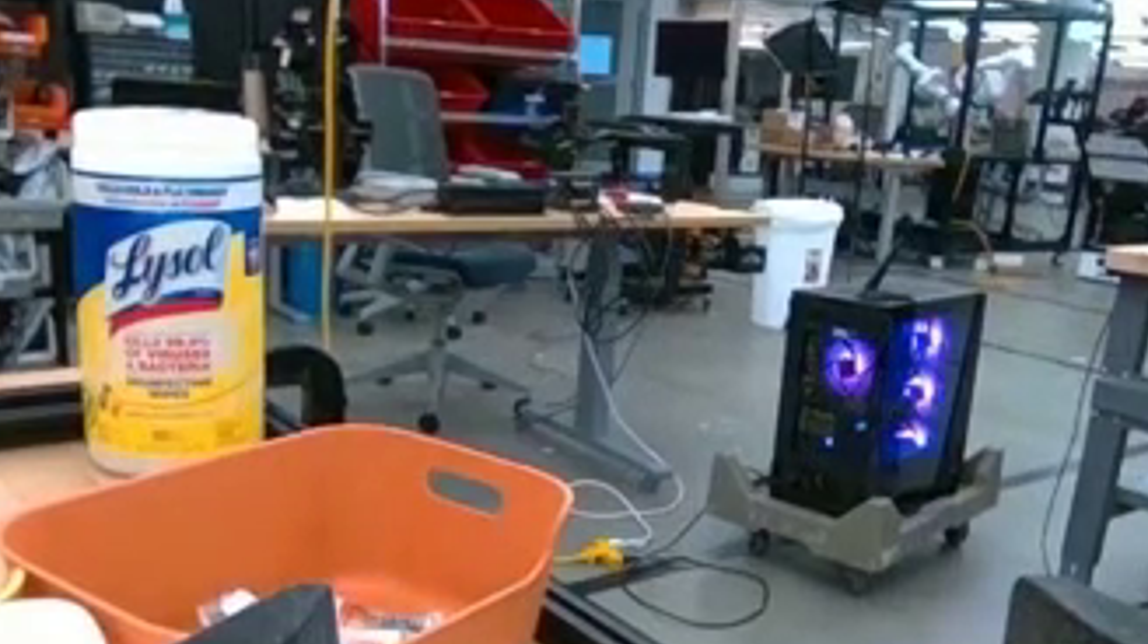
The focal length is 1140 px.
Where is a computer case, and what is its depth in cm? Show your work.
Pixel: (883, 348)
Edges: (864, 503), (888, 294)
Size in pixels = √((888 - 864)² + (503 - 294)²) = 210 px
Physical size ≈ 45.6 cm
Depth = focal length · physical size / size in pixels = 1140 · 45.6 / 210 = 247.5 cm
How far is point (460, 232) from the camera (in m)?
2.56
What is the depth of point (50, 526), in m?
0.44
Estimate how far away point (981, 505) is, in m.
2.69
